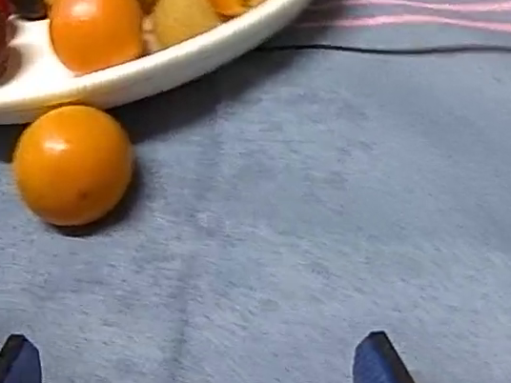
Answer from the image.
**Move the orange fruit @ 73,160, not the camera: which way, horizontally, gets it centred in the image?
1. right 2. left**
1.

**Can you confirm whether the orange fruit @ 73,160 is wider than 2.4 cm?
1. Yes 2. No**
1.

